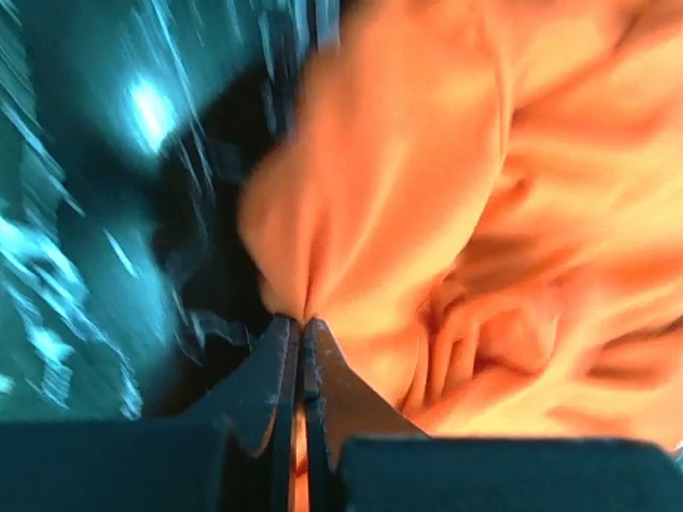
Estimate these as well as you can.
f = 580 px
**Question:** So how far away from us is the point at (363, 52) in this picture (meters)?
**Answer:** 0.189

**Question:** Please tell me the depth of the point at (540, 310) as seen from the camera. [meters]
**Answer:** 0.255

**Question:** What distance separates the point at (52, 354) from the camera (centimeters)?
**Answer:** 19.7

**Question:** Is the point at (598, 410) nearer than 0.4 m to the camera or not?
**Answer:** Yes

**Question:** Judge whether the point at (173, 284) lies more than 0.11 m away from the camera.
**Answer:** Yes

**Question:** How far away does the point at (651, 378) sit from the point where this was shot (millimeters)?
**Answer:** 312

